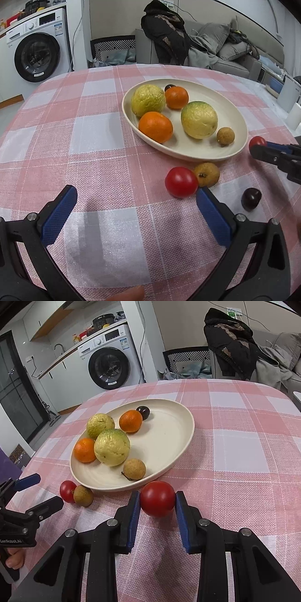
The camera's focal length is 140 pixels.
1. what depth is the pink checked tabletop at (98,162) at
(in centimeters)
17.8 cm
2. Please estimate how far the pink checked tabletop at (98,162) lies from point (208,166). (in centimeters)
13.7 cm
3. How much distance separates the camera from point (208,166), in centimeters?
15.5 cm
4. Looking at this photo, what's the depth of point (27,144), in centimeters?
17.5 cm
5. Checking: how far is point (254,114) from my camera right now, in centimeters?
31.2 cm
